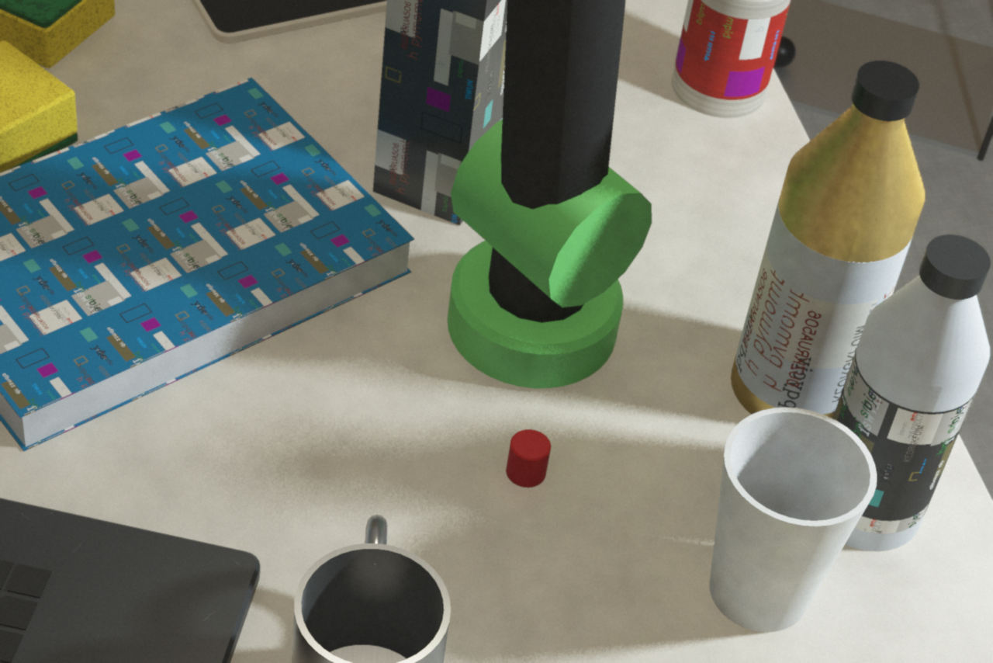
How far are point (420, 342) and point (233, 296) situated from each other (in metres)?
0.11

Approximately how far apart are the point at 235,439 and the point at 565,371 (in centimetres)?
18.1

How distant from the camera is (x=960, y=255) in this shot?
0.89 metres

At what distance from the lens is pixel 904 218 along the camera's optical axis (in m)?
0.95

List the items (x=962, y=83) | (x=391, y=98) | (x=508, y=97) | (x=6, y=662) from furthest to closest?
(x=962, y=83) > (x=391, y=98) > (x=508, y=97) > (x=6, y=662)

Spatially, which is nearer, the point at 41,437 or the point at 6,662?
the point at 6,662

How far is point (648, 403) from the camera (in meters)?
1.06

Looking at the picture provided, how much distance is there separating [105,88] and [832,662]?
568 mm

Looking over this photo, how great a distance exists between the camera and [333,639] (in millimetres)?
913

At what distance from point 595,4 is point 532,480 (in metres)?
0.26

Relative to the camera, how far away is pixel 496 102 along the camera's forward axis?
111.3 centimetres

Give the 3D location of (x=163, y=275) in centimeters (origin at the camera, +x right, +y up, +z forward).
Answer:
(-18.1, 3.0, 105.0)

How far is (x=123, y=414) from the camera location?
3.326 feet

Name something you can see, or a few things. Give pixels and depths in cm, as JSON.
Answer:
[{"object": "book", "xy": [173, 255], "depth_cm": 106.2}, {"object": "mug", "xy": [371, 605], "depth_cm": 90.2}]

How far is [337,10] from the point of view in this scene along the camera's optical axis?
1.26 metres

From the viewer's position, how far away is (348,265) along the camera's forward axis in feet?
3.51

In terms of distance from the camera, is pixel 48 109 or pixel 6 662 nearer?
pixel 6 662

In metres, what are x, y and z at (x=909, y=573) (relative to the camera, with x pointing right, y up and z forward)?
(0.212, -0.124, 0.993)
